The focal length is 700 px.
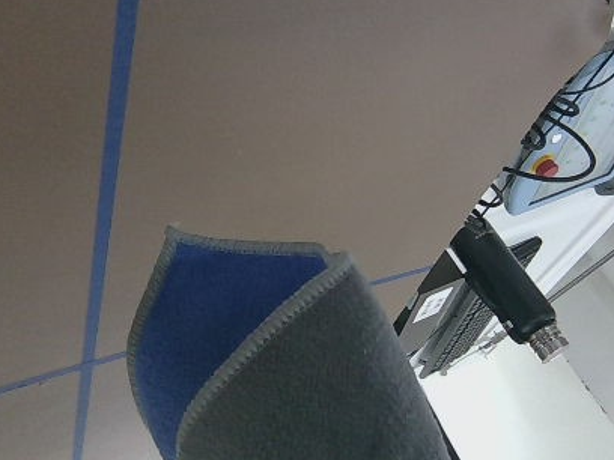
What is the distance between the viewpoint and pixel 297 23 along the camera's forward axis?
1.349 ft

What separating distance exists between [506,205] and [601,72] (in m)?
0.25

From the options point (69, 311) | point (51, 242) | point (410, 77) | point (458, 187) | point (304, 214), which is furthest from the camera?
point (458, 187)

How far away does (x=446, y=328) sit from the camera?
1.34 metres

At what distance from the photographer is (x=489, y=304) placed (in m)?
1.00

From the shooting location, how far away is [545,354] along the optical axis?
96.3 cm

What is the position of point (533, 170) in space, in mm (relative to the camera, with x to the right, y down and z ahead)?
(297, -78, 902)

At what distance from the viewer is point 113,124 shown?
408mm

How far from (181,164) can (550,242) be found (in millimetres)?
985

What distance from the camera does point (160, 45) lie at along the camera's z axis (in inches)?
14.93

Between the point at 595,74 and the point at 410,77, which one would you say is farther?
the point at 595,74

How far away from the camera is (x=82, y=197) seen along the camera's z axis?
445 mm

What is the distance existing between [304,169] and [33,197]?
0.639 feet

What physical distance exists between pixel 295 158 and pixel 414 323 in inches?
24.16

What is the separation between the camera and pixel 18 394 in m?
0.60

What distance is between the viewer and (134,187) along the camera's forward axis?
459 mm

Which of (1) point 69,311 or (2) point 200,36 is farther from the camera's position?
(1) point 69,311

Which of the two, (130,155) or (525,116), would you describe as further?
(525,116)

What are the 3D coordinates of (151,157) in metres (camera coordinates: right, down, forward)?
(-0.096, -0.045, 0.444)

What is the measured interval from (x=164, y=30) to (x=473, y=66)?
256 mm

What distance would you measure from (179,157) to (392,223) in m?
0.28

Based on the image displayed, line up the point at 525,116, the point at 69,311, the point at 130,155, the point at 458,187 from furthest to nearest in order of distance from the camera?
the point at 458,187, the point at 525,116, the point at 69,311, the point at 130,155

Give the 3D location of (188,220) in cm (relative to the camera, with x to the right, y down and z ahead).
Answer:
(-8.6, -0.7, 51.7)
